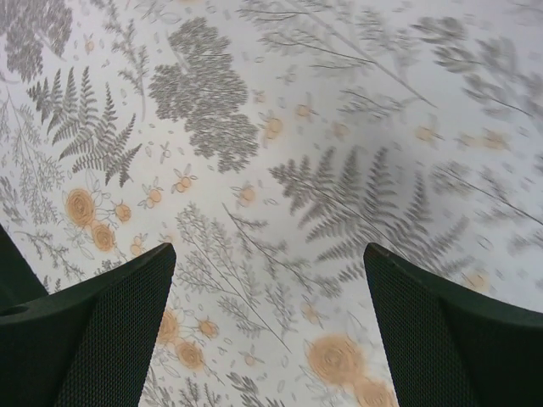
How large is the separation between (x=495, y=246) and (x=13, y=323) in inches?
10.01

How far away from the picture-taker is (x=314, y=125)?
0.824ft

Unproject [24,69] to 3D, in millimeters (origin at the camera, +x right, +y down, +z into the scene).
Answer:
(-261, -145, 347)

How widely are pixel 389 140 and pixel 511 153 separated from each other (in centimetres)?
7.5

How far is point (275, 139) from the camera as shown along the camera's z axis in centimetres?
26.3

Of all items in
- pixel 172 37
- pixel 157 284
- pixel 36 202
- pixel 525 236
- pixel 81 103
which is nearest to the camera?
pixel 157 284

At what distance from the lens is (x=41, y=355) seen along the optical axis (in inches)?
2.52

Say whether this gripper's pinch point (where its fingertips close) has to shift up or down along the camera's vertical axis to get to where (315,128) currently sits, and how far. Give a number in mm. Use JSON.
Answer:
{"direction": "up", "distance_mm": 78}

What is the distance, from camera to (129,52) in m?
0.299

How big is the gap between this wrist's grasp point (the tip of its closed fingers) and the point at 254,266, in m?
0.140

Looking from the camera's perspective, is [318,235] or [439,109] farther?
[318,235]

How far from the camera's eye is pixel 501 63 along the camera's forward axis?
206 millimetres

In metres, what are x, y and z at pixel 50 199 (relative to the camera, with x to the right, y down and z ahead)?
(-0.241, -0.008, 0.359)

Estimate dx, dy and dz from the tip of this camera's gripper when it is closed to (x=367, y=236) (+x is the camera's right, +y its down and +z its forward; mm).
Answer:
(73, 3, 100)

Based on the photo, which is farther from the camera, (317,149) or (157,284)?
(317,149)

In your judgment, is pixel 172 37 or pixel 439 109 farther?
pixel 172 37

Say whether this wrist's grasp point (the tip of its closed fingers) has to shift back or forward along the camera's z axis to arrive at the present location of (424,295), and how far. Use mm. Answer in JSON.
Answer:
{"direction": "back", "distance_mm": 59}

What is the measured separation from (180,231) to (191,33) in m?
0.170

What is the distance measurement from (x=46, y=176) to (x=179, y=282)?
0.633ft

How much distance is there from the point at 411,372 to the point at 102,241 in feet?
1.064

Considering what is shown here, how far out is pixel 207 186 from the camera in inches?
11.41

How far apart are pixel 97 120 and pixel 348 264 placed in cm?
27.1

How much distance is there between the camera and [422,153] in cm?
22.8

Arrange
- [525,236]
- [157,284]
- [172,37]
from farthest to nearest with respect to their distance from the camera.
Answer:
[172,37] > [525,236] > [157,284]

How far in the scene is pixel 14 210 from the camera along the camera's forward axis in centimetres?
38.2

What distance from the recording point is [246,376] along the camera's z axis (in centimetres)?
30.3

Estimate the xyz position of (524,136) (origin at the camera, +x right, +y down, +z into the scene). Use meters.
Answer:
(0.159, -0.044, 0.207)
